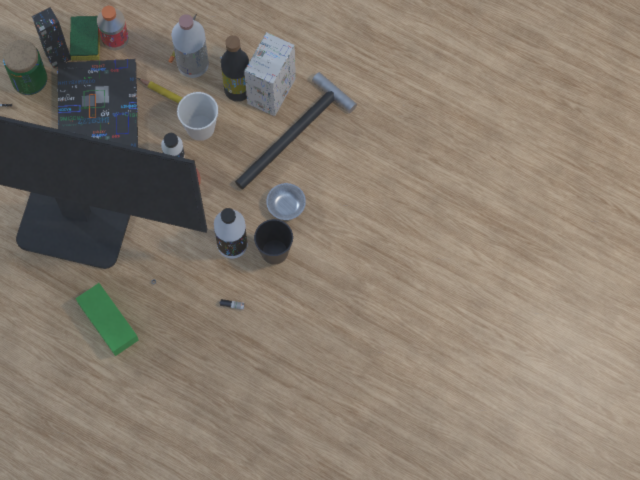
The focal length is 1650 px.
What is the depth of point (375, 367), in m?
3.394
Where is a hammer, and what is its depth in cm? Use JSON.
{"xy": [299, 127], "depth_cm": 354.5}
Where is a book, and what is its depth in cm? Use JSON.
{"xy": [99, 99], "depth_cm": 357.5}
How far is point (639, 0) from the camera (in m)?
3.675
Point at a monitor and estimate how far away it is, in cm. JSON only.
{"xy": [92, 191], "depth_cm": 326.5}
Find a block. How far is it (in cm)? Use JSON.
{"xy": [107, 319], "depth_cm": 338.9}
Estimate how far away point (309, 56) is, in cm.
362.8
